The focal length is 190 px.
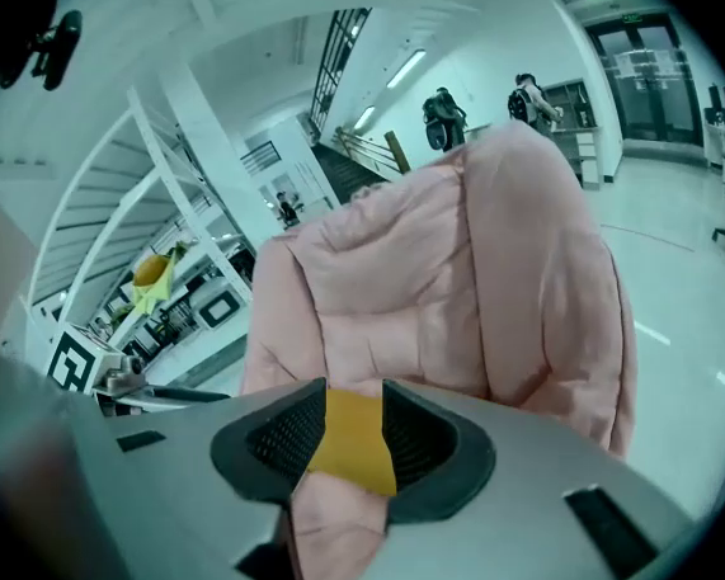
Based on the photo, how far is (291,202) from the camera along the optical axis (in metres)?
3.087

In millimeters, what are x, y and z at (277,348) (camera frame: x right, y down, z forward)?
(-193, 134, 405)

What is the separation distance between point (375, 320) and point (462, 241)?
0.230 meters

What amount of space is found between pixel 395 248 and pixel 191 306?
1.148 meters

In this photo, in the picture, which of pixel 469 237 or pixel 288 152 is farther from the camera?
pixel 288 152

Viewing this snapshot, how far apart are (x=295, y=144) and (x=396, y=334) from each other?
358.2 centimetres

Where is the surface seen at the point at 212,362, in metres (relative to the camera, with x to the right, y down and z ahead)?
(-1.149, 0.560, 1.195)

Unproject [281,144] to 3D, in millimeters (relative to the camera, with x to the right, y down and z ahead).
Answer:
(-1340, -2446, 2599)

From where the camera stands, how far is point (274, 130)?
245.3cm

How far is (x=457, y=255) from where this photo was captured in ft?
1.038

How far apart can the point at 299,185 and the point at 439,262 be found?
3.423m

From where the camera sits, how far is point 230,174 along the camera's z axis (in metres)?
0.876

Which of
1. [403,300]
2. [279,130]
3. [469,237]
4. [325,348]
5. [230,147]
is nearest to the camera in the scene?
[469,237]

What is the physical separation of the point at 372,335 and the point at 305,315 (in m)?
0.159

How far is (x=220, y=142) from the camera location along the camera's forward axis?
78.1 centimetres

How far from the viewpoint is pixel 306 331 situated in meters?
0.421

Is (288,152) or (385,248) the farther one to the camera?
(288,152)

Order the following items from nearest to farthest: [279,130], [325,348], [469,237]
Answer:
1. [469,237]
2. [325,348]
3. [279,130]

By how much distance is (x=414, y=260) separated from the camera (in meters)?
0.331

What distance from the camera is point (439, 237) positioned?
0.312m

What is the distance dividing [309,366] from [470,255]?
400 mm

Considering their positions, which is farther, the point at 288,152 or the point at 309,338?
the point at 288,152

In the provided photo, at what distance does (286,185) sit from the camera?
2.945 metres
